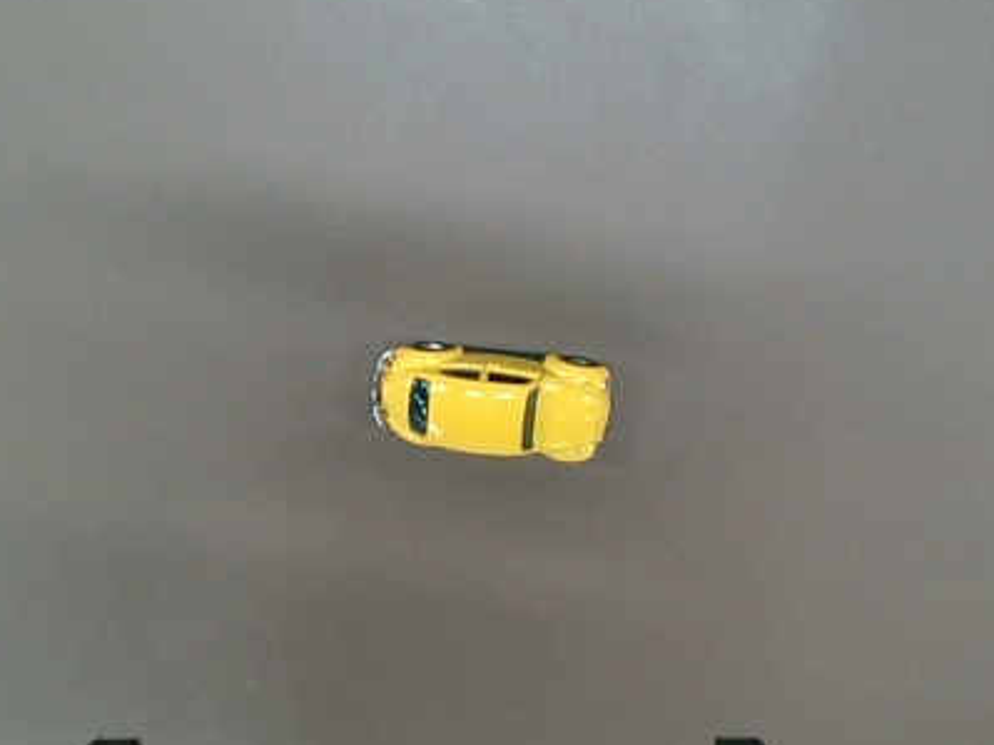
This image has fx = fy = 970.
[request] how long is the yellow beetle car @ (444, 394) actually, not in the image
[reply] 4.2 inches
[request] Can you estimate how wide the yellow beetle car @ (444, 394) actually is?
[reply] 1.9 inches
